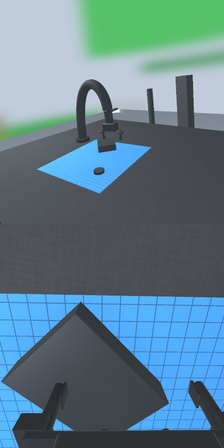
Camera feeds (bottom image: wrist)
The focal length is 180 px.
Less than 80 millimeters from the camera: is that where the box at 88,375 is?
no

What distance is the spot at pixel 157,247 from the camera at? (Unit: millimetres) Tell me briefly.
Roughly 153 millimeters from the viewpoint.

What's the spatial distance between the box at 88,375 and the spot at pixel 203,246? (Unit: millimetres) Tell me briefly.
149 millimeters

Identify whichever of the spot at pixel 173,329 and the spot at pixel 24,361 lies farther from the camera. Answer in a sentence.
I think the spot at pixel 173,329.

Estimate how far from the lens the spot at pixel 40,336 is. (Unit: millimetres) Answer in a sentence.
That's 184 millimeters.

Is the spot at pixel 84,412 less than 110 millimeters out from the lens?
no

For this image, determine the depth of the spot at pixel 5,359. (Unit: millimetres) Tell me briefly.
Looks like 194 millimeters.

